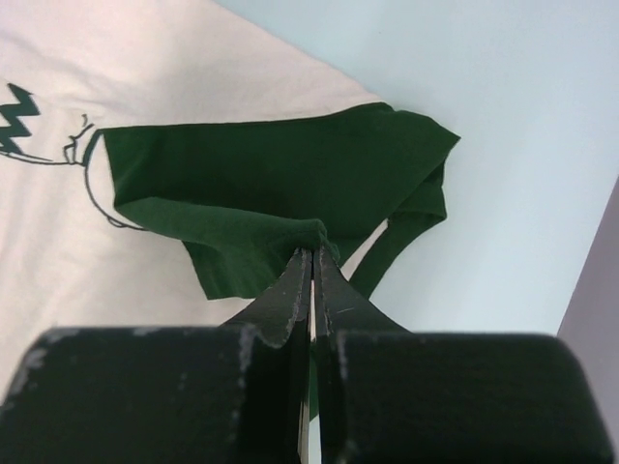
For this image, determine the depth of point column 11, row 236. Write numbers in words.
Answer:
Twenty-eight centimetres.
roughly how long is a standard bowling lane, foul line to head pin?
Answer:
About 18.3 m (60 ft)
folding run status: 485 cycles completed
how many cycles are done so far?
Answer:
485 cycles
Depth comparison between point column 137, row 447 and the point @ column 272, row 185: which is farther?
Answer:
The point @ column 272, row 185.
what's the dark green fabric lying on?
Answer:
It's lying mostly on the cream fabric, with part of it over the pale blue surface.
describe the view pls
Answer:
Two black gripper fingers reach down to folded dark green fabric and a cream fabric with dark green line markings, on a pale blue surface.
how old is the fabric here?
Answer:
Can't tell from a photo.
